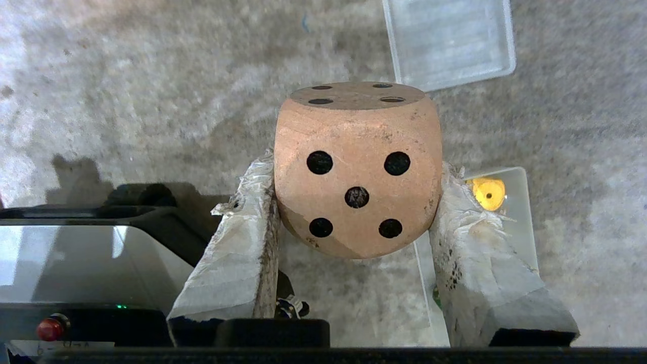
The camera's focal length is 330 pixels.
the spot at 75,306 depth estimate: 358 mm
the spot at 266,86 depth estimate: 547 mm
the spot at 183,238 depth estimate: 372 mm
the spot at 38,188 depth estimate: 610 mm
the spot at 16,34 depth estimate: 561 mm
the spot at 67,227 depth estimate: 336 mm
